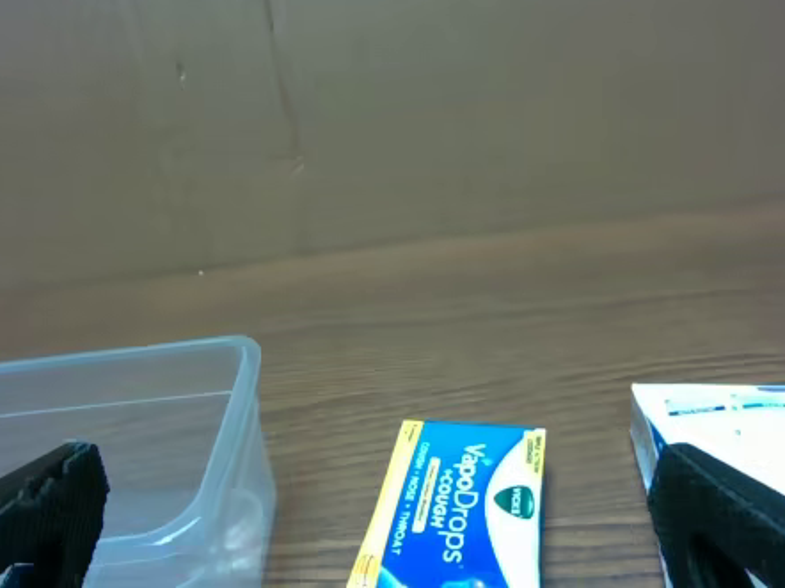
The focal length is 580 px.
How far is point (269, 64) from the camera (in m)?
0.567
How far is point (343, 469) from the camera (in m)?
0.349
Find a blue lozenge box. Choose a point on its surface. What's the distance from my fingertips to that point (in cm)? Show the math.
Where the fingertips would meet: at (368, 477), depth ≈ 9.5 cm
Blue lozenge box: at (451, 537), depth ≈ 25.7 cm
Forward = object depth - fingertip depth = 25.7 - 9.5 = 16.2 cm
Right of the fingertips ≈ 3.7 cm
Down from the fingertips ≈ 8.7 cm
Distance = √(forward² + right² + down²) = √(16.2² + 3.7² + 8.7²) = 18.8 cm
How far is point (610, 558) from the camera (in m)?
0.273
